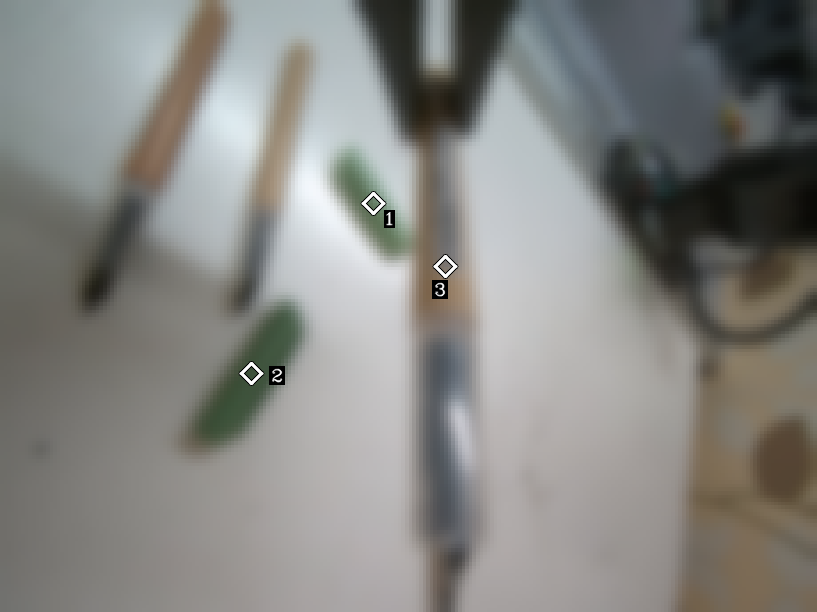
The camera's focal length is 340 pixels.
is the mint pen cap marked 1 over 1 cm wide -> Yes
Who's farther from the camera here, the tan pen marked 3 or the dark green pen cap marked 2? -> The dark green pen cap
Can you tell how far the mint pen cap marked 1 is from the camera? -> 17.9 cm
